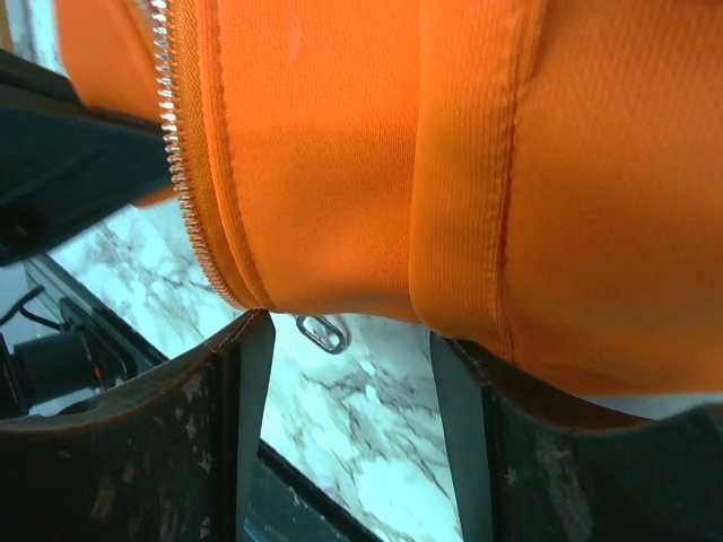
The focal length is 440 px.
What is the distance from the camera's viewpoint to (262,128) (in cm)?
9.2

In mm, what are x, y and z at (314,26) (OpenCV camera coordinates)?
(-9, -45, 79)

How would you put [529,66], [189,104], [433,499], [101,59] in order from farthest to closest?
[433,499]
[101,59]
[189,104]
[529,66]

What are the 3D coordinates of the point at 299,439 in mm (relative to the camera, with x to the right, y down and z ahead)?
(-34, 86, 228)

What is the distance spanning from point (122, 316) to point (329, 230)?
1.154 ft

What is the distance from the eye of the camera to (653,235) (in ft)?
0.246

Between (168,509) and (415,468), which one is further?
(415,468)

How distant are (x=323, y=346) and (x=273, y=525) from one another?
143 millimetres

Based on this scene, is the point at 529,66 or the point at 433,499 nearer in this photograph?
the point at 529,66

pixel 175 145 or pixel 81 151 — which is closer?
pixel 175 145

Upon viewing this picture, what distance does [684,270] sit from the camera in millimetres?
76

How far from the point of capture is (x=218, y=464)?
3.84 inches

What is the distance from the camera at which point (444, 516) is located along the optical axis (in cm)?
17.0

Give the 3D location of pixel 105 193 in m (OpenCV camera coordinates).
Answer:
(-0.101, -0.031, 0.171)

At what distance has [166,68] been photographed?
91 millimetres

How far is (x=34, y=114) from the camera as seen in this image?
5.62 inches

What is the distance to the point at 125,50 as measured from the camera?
0.479ft

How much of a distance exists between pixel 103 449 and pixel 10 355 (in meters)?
0.460

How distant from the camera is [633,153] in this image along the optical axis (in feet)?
0.228

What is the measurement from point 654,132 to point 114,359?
1.453 feet

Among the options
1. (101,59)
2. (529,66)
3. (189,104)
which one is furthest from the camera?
(101,59)

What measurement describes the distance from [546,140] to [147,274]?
0.315 m

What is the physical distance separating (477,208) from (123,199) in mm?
149
